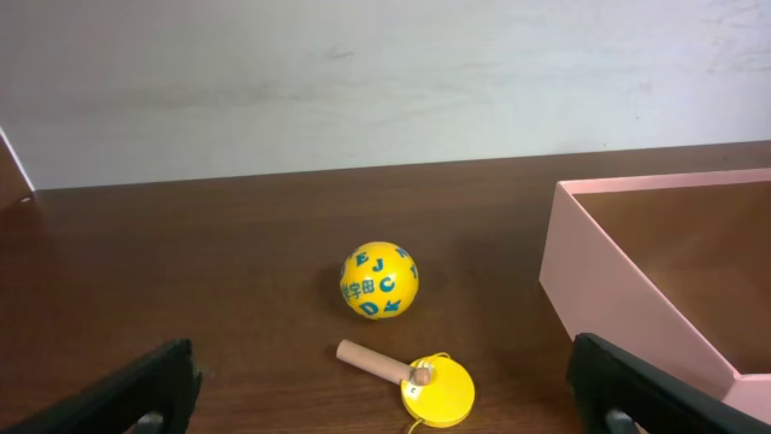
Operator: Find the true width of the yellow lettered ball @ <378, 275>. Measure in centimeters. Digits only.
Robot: 6.4
